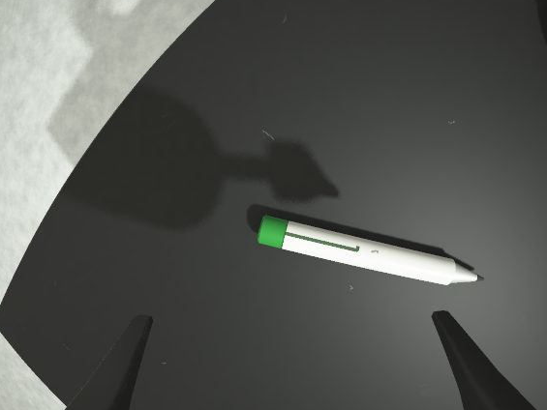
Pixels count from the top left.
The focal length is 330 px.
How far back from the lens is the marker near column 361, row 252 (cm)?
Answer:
The camera is 16.6 centimetres from the marker near column 361, row 252.
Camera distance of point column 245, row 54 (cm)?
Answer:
Roughly 16.7 centimetres.
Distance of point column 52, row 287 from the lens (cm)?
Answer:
Roughly 22.0 centimetres.
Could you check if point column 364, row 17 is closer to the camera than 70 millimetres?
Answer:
No.
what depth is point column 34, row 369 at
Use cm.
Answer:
Maybe 25.2 centimetres.
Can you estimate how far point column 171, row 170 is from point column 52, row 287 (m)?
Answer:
approx 0.153 metres
